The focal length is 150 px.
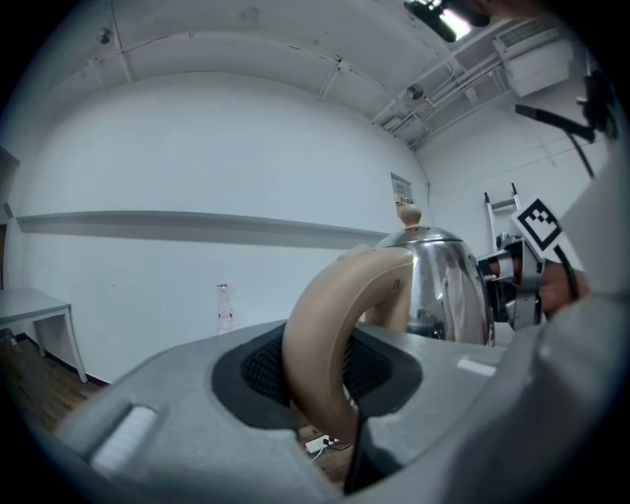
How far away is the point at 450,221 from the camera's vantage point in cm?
152.0

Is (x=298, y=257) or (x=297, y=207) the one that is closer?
(x=297, y=207)

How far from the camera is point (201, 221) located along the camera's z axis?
839 mm

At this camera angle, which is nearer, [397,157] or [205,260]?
[205,260]

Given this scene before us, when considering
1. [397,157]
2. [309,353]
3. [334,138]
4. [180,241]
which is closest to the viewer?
[309,353]

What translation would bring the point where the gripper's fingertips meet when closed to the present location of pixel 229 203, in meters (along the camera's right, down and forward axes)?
(-0.513, -0.334, 0.677)

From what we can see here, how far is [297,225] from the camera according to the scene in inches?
41.93

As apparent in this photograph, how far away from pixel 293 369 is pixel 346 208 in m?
1.156

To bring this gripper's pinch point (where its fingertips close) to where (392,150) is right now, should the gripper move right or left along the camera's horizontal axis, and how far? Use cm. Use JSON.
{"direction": "right", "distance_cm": 98.0}

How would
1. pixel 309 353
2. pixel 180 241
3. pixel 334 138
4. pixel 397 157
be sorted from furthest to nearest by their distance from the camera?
pixel 397 157
pixel 334 138
pixel 180 241
pixel 309 353

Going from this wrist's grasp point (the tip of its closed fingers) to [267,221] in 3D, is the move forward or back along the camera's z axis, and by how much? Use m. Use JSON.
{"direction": "forward", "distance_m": 0.836}

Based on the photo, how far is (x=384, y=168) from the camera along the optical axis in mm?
1420

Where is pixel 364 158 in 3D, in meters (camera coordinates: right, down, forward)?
(0.492, -0.916, 1.306)

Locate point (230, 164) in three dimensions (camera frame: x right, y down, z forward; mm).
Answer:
(-542, -551, 802)

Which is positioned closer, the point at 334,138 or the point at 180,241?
the point at 180,241

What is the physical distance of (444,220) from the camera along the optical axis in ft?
5.212

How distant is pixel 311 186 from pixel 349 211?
1.170 feet

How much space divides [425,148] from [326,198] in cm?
214.4

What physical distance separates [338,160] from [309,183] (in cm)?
39.8

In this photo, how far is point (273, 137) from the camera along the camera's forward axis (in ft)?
3.072

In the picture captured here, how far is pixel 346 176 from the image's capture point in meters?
1.173

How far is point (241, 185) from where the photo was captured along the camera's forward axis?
0.822 m

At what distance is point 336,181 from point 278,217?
0.569m

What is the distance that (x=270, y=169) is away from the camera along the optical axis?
2.976 feet

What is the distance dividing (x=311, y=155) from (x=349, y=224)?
0.635m

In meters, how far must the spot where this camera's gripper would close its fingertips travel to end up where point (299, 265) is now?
0.990

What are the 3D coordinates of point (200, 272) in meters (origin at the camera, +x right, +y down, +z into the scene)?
(-0.739, 0.139, 0.812)
